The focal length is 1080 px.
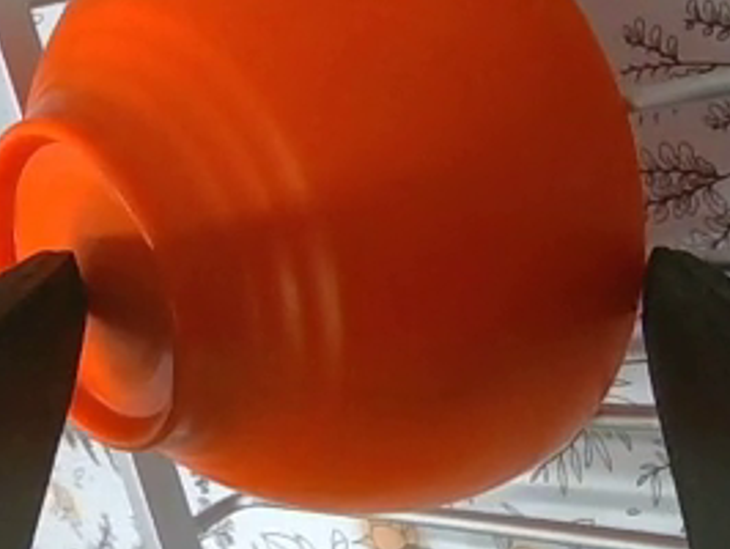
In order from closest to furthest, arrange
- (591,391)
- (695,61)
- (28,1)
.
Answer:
(591,391) < (695,61) < (28,1)

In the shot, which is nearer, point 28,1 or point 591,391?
point 591,391

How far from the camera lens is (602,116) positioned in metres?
0.138

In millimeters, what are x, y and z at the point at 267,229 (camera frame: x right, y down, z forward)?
(-11, -5, 126)

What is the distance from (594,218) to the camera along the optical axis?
0.138 metres

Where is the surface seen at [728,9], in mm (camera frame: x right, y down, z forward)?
(61, -44, 176)

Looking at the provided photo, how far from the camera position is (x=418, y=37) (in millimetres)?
129

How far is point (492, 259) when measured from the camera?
0.432ft

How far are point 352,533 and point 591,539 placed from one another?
82 mm

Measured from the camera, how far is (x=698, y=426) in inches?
5.00

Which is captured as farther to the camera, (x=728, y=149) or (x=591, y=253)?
(x=728, y=149)

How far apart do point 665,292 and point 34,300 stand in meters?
0.078

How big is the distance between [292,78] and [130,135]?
22mm

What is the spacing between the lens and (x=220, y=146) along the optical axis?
128 millimetres

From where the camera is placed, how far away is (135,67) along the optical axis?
0.135 metres

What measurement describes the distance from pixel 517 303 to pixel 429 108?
26 mm

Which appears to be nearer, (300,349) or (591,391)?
(300,349)

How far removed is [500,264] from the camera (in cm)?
13.2

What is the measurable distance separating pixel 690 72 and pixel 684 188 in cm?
2.2

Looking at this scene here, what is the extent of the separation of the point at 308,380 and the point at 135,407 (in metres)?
0.029

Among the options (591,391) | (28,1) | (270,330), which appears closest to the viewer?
(270,330)

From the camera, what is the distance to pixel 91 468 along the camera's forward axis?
0.403 metres

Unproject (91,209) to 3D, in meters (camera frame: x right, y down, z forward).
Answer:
(-0.035, -0.008, 0.137)
